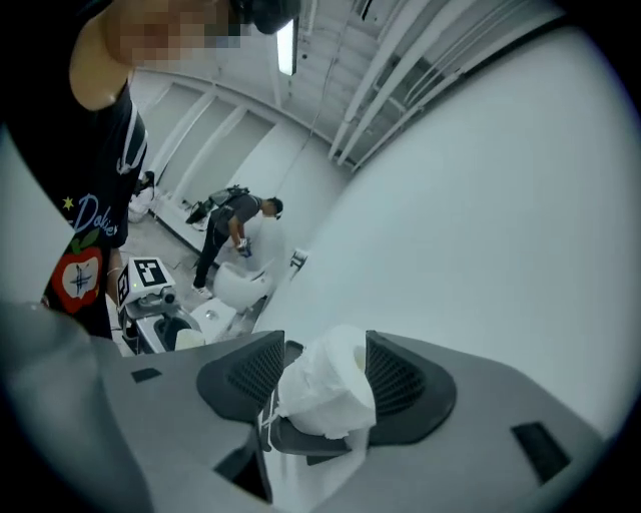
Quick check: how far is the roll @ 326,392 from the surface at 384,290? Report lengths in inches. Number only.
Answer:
7.4
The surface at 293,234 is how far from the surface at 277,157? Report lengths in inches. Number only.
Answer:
47.0
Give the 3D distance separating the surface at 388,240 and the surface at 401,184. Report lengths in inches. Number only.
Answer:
8.7
